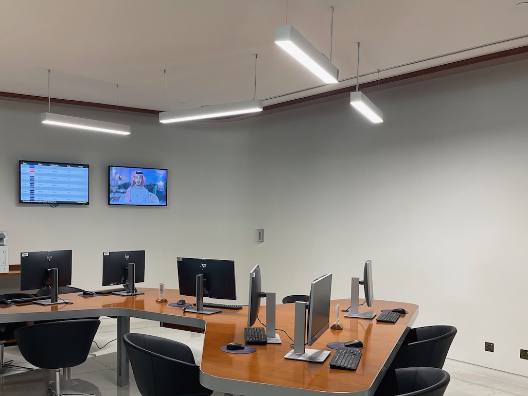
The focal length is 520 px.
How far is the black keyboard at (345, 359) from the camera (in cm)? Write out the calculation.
Opposite edges: (330, 359), (360, 359)
Real size ≈ 17.5 cm
Size in pixels = 360 − 330 = 30 px
Distance = focal length × real size ÷ size in pixels = 520 × 17.5 ÷ 30 = 303.3 cm
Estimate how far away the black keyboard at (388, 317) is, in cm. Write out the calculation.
Opposite edges: (377, 315), (399, 318)
Real size ≈ 18.6 cm
Size in pixels = √((399 − 377)² + (318 − 315)²) = 22 px
Distance = focal length × real size ÷ size in pixels = 520 × 18.6 ÷ 22 = 439.6 cm
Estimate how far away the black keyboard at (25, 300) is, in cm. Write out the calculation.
Opposite edges: (11, 302), (42, 299)
Real size ≈ 29.0 cm
Size in pixels = √((42 − 11)² + (302 − 299)²) = 31 px
Distance = focal length × real size ÷ size in pixels = 520 × 29.0 ÷ 31 = 486.5 cm
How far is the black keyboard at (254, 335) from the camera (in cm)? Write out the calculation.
Opposite edges: (244, 335), (266, 335)
Real size ≈ 15.8 cm
Size in pixels = 266 − 244 = 22 px
Distance = focal length × real size ÷ size in pixels = 520 × 15.8 ÷ 22 = 373.5 cm
